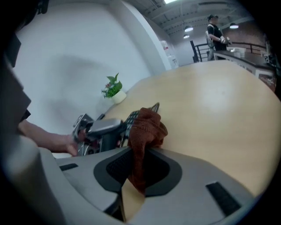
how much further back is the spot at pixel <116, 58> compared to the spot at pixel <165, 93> The spot at pixel <116, 58> sits 342 mm further back.
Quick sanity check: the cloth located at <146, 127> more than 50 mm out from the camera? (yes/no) yes
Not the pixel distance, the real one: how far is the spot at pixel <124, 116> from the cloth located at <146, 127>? Approximately 230 mm.
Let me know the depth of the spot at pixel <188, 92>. It's roughly 208 mm from the lens.
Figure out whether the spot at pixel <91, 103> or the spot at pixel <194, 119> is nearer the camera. The spot at pixel <194, 119> sits closer.
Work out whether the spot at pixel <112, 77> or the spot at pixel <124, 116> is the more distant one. The spot at pixel <112, 77>, by depth.
